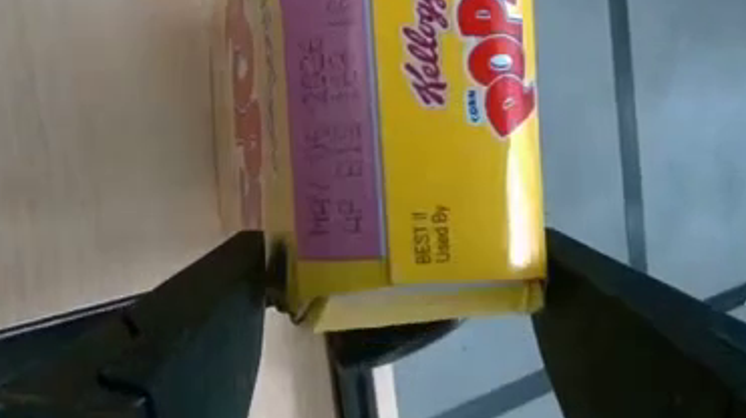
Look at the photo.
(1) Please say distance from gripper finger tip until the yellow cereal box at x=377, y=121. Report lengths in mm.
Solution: ~33 millimeters
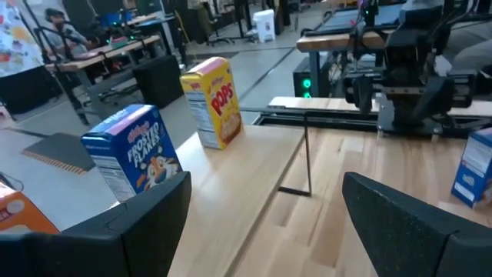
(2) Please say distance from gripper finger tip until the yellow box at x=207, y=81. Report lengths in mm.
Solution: ~267 millimeters
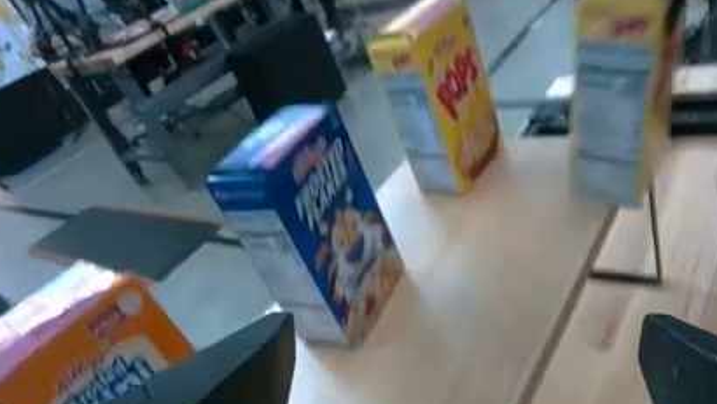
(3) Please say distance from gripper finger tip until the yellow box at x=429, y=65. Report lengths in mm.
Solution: ~299 millimeters
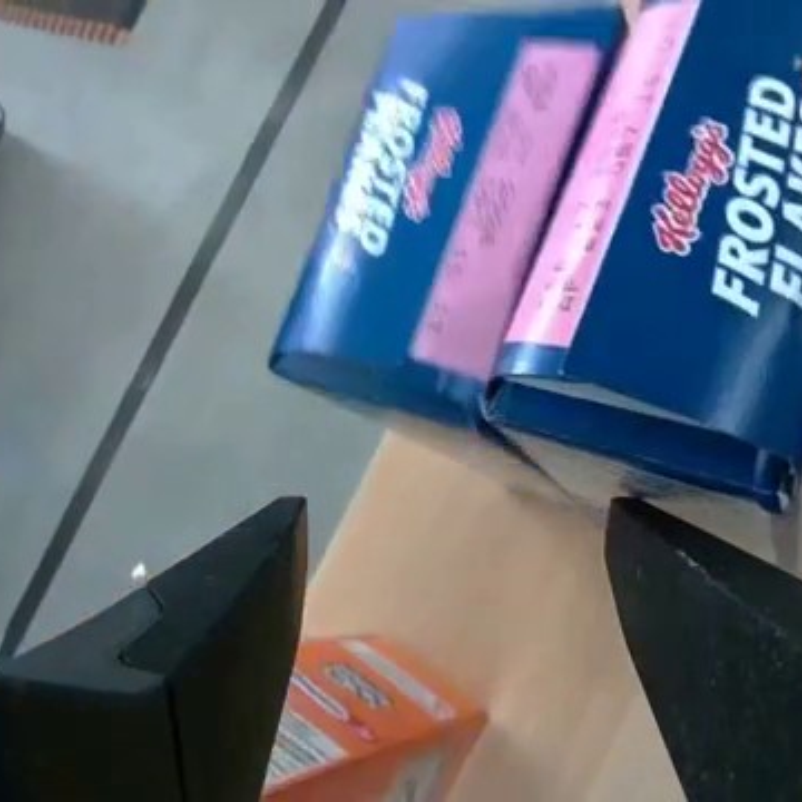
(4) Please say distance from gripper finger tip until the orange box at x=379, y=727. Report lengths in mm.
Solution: ~70 millimeters
